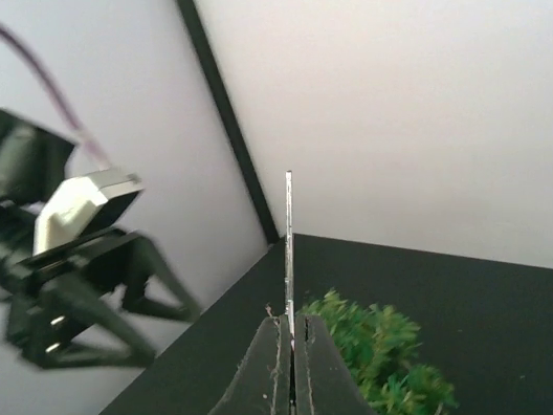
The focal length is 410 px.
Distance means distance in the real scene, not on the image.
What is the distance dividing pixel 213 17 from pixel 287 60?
7.79 inches

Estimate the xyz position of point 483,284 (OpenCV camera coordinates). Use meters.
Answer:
(0.352, 0.131, 0.695)

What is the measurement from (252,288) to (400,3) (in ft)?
2.005

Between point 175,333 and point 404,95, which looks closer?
point 404,95

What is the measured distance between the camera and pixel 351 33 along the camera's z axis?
673 millimetres

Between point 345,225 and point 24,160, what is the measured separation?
714 mm

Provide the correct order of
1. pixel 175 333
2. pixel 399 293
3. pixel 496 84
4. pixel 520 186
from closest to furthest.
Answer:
pixel 496 84, pixel 520 186, pixel 399 293, pixel 175 333

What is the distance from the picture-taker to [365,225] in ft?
2.931

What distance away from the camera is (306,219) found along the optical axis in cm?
100.1

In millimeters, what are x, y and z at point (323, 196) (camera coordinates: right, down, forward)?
(105, -25, 924)

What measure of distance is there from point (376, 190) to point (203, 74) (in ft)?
1.496

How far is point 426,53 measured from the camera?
617mm

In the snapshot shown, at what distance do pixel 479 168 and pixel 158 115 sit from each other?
2.009 feet

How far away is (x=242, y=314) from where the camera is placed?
83.0cm

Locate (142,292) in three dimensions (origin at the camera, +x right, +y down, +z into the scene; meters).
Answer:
(-0.110, 0.070, 0.340)

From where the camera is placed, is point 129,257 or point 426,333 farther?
point 426,333

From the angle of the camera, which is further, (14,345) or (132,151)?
(132,151)

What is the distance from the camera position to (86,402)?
2.517 ft

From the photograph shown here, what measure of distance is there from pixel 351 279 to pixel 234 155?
407 millimetres

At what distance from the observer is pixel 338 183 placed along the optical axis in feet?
2.861

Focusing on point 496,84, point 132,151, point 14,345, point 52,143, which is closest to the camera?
point 14,345

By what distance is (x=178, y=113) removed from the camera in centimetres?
87.1

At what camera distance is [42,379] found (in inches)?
27.91
